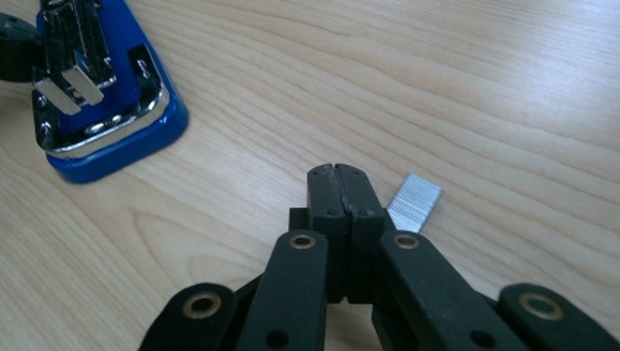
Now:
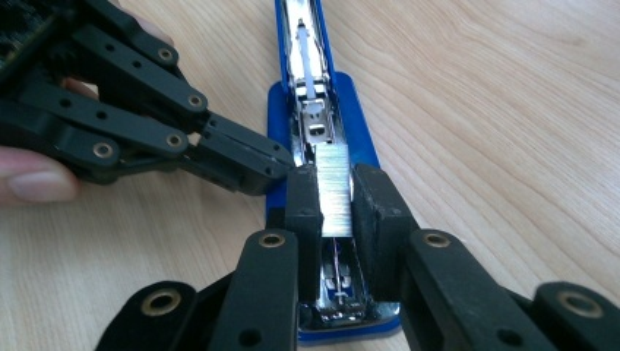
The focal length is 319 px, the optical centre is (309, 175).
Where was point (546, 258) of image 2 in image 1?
[293, 52]
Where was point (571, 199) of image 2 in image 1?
[307, 14]
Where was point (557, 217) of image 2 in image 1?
[299, 27]
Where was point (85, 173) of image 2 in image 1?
out of view
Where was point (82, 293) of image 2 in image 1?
out of view
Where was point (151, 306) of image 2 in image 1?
on the gripper
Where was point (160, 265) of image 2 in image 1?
out of view
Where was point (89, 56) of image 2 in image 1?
out of view
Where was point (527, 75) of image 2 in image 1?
out of view
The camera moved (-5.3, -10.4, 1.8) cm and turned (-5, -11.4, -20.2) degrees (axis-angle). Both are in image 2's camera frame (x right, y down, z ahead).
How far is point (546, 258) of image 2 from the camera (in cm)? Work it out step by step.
Same point in image 1: (293, 52)
Lens distortion: small
Corrected for the turn = (293, 52) rotated by (5, 11.4, 20.2) degrees = (408, 30)
Disparity in y = 30 - 258 = -228 px
Pixels from centre = 30 - 175 = -145 px
Depth = (focal length * move down - pixels from centre * move ahead) / disparity = (319 * (-10.4) - (-145) * 1.8) / (-228) = (-3317.6 - (-261)) / (-228) = -3056.6 / (-228) = 13.4 cm
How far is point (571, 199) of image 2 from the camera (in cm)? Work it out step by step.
Same point in image 1: (307, 14)
Lens distortion: small
Corrected for the turn = (307, 14) rotated by (5, 11.4, 20.2) degrees = (438, -7)
Disparity in y = -7 - 199 = -206 px
Pixels from centre = -7 - 175 = -182 px
Depth = (focal length * move down - pixels from centre * move ahead) / disparity = (319 * (-10.4) - (-182) * 1.8) / (-206) = (-3317.6 - (-327.6)) / (-206) = -2990 / (-206) = 14.5 cm
